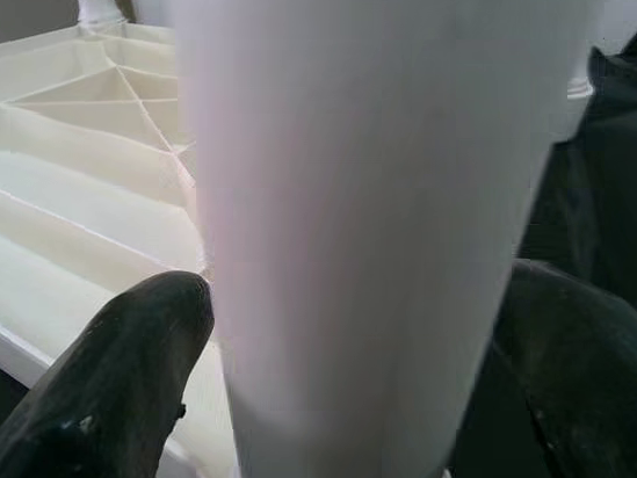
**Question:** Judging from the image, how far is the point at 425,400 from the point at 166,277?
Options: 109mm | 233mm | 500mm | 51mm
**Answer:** 51mm

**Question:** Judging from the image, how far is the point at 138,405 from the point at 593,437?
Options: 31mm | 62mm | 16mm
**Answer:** 62mm

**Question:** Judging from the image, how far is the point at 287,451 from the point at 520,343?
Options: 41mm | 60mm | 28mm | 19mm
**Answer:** 41mm

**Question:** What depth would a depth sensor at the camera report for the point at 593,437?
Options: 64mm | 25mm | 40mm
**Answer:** 64mm

